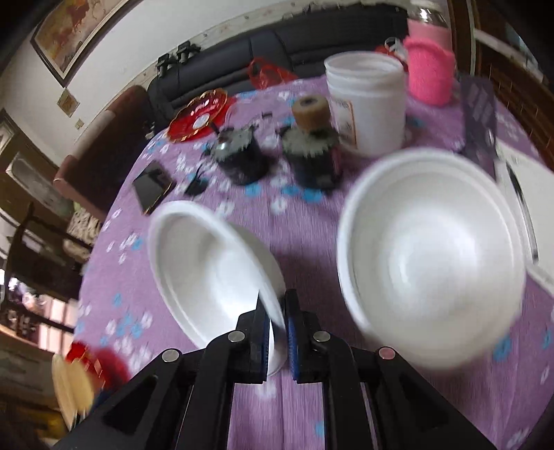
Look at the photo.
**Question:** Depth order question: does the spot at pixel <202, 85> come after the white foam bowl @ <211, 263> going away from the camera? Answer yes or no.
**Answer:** yes

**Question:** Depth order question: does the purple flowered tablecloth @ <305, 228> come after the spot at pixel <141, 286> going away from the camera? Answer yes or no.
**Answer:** no

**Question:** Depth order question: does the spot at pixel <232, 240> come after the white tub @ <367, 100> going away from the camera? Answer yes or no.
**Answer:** no

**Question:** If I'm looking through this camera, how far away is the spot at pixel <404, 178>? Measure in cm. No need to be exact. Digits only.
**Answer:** 13

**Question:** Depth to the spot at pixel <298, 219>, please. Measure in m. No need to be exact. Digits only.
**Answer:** 0.21

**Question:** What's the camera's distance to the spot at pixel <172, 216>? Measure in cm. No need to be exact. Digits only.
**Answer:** 13

